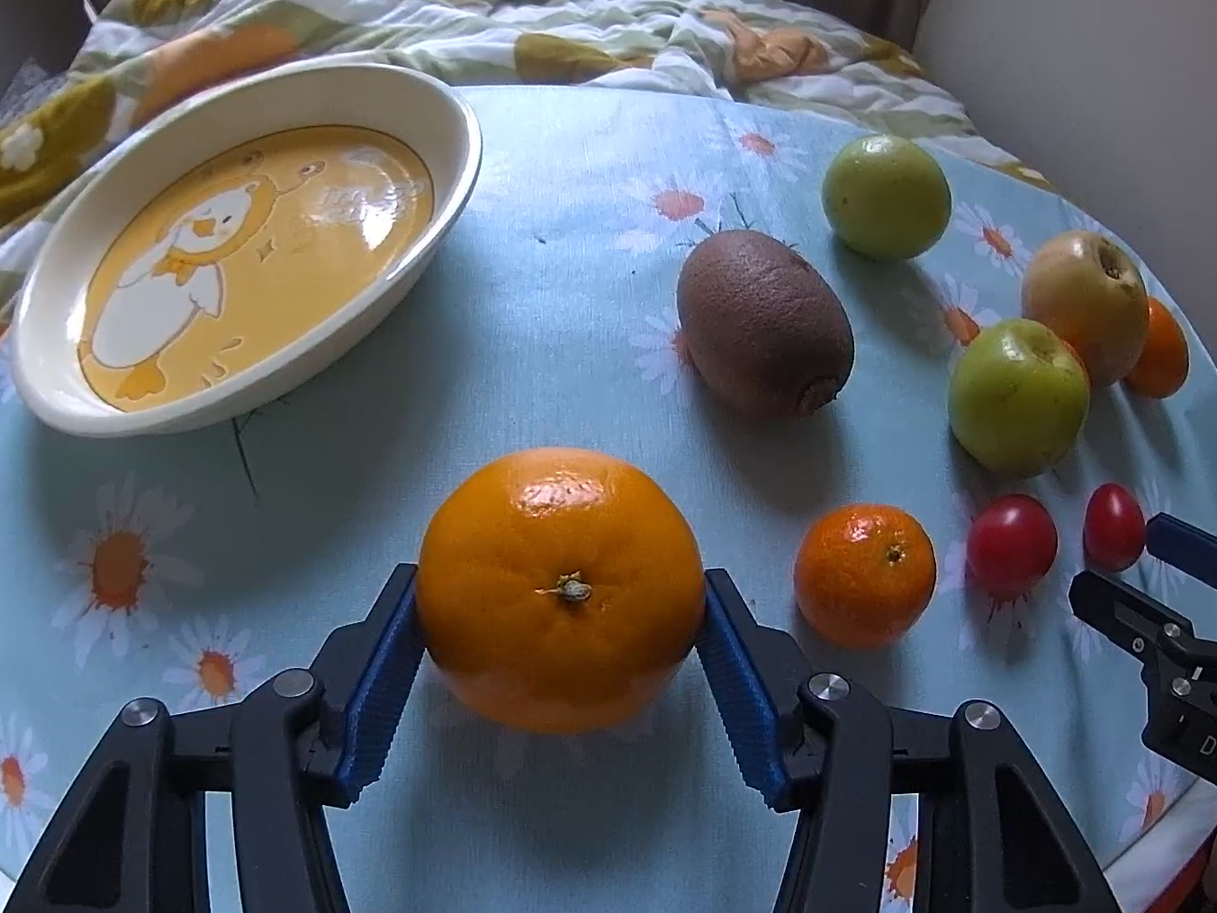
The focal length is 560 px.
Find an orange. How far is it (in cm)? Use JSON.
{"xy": [559, 569], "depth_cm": 8.9}
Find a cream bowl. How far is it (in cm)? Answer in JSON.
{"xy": [410, 106], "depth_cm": 19.9}
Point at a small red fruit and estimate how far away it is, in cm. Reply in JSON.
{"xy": [1014, 537], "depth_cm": 12.1}
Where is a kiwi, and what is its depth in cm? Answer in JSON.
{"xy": [764, 325], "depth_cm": 13.9}
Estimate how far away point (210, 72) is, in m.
0.54
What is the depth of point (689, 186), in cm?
21.6
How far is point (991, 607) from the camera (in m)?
0.13
